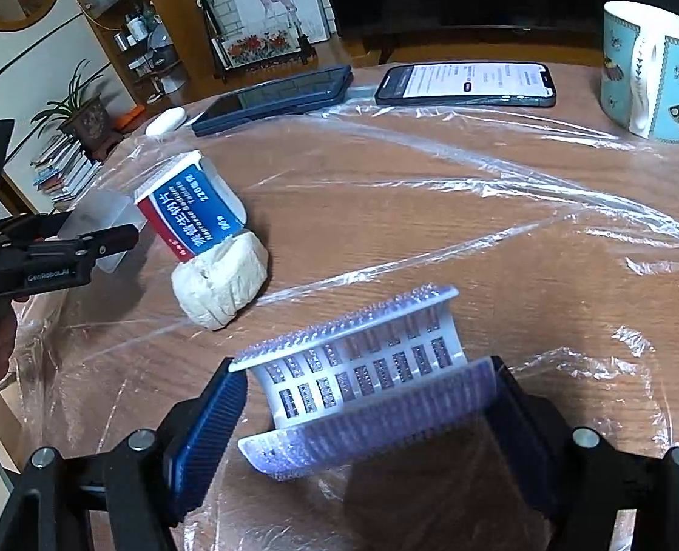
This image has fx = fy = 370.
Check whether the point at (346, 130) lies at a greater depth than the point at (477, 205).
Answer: yes
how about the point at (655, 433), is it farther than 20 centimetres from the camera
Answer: no
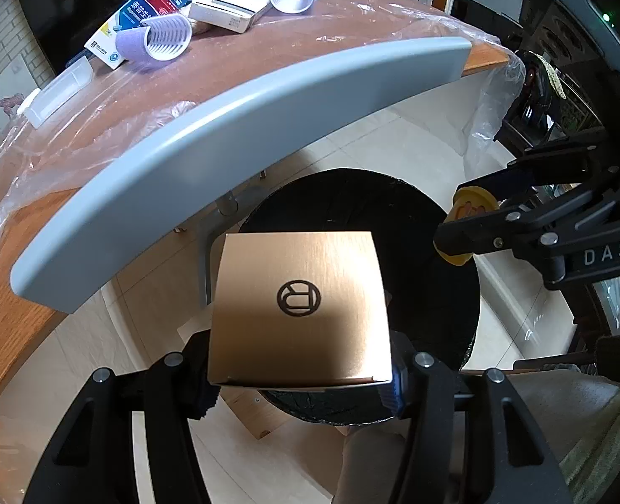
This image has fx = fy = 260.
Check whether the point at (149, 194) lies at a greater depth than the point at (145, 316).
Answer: no
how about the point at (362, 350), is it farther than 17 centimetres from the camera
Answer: no
